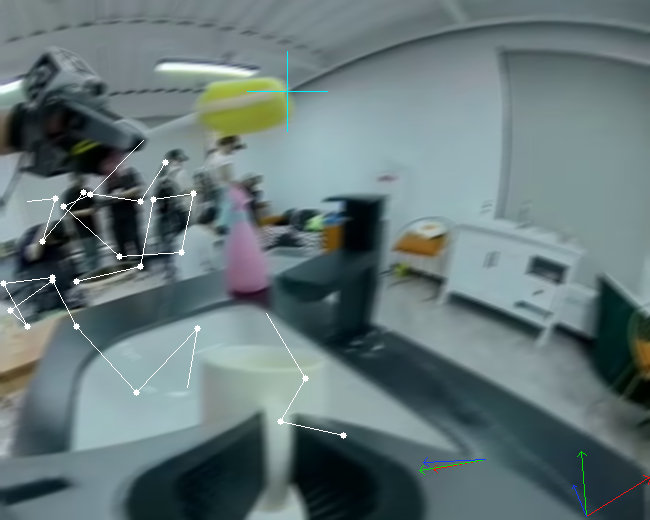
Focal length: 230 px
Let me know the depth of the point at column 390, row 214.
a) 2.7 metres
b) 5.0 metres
a) 2.7 metres
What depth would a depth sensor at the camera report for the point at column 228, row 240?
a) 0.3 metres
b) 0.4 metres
b) 0.4 metres
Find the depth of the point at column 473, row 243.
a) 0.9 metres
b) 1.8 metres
b) 1.8 metres
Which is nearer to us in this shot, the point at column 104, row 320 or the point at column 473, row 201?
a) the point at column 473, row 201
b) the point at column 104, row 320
b) the point at column 104, row 320
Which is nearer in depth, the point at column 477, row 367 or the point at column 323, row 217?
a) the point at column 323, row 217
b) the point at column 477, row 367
b) the point at column 477, row 367
